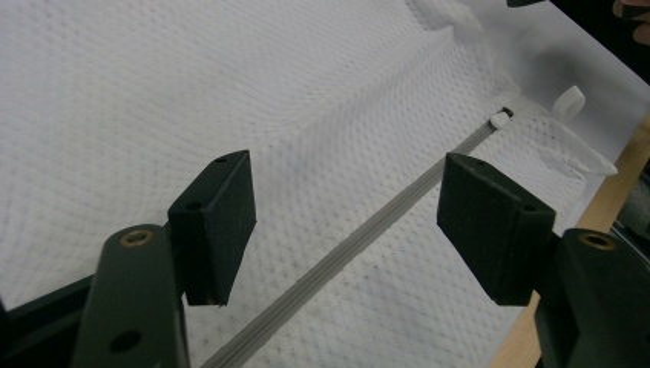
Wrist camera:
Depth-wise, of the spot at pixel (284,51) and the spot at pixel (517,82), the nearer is the spot at pixel (284,51).
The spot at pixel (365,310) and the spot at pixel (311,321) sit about 28 millimetres from each other.
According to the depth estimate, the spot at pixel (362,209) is 186 millimetres from the camera.
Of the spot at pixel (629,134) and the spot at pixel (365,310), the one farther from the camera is the spot at pixel (629,134).
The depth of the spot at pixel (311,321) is 154 millimetres.
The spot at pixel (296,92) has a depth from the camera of 211 millimetres.
